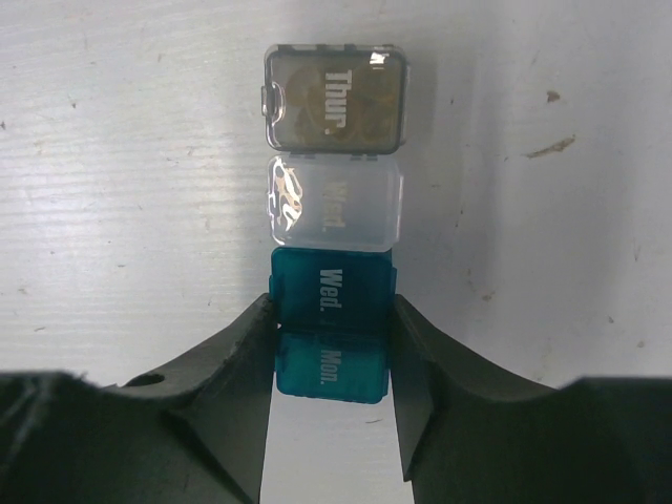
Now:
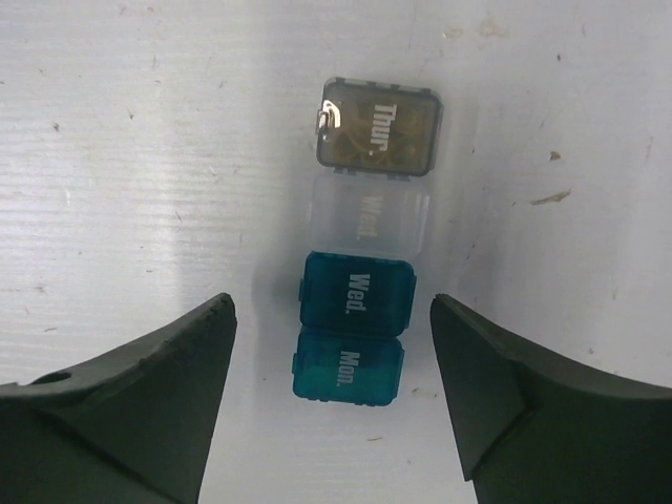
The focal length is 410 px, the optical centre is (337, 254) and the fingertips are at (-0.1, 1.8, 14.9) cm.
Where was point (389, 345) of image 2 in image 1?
[371, 342]
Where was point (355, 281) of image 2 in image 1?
[327, 277]
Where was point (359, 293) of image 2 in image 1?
[332, 289]
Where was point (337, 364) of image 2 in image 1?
[319, 363]
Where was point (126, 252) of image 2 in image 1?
[95, 248]
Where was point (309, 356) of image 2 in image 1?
[289, 355]
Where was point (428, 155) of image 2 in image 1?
[398, 127]
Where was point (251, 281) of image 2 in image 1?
[225, 270]
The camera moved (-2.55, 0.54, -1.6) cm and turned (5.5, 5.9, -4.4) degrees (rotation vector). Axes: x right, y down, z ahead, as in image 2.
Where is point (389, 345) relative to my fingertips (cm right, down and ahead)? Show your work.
Match in image 1: (371, 342)
Lens distortion: small
Without the rotation = (371, 342) rotated by (-5.5, -5.9, 4.4) degrees = (320, 385)
Disparity in x = 320 − 389 = -69 px
Pixels from centre = 320 − 337 = -17 px
Depth = (focal length × move right − pixels from centre × move ahead) ÷ disparity = (410 × (-2.55) − (-17) × (-1.6)) ÷ (-69) = (-1045.5 − 27.2) ÷ (-69) = -1072.7 ÷ (-69) = 15.5 cm
Right of the camera = (x − centre x) × depth ÷ focal length = (389 − 337) × 15.5 ÷ 410 = 2.0 cm
Down from the camera = (y − centre y) × depth ÷ focal length = (345 − 254) × 15.5 ÷ 410 = 3.4 cm
From the fingertips = (right, down, depth) − fingertips = (2.0, 3.4, 15.5) − (-0.1, 1.8, 14.9) = (2.1, 1.6, 0.6) cm
Between the fingers? maybe
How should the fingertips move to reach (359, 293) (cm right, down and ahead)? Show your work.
Match in image 1: (332, 289)
Lens distortion: small
Without the rotation = (332, 289) rotated by (-5.5, -5.9, 4.4) degrees = (285, 327)
Disparity in x = 285 − 359 = -74 px
Pixels from centre = 285 − 337 = -52 px
Depth = (focal length × move right − pixels from centre × move ahead) ÷ disparity = (410 × (-2.55) − (-52) × (-1.6)) ÷ (-74) = (-1045.5 − 83.2) ÷ (-74) = -1128.7 ÷ (-74) = 15.3 cm
Right of the camera = (x − centre x) × depth ÷ focal length = (359 − 337) × 15.3 ÷ 410 = 0.8 cm
Down from the camera = (y − centre y) × depth ÷ focal length = (293 − 254) × 15.3 ÷ 410 = 1.5 cm
From the fingertips = (right, down, depth) − fingertips = (0.8, 1.5, 15.3) − (-0.1, 1.8, 14.9) = (0.9, -0.3, 0.4) cm
Between the fingers? yes
